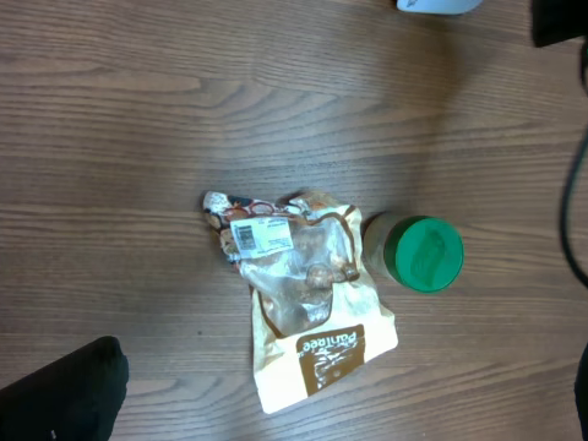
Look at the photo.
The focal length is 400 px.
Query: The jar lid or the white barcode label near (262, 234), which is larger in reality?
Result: jar lid
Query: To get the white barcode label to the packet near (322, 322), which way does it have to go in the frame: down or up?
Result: down
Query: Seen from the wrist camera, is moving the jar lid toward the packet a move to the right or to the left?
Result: left
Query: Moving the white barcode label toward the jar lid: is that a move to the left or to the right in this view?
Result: right
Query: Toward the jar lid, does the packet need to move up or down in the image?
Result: up
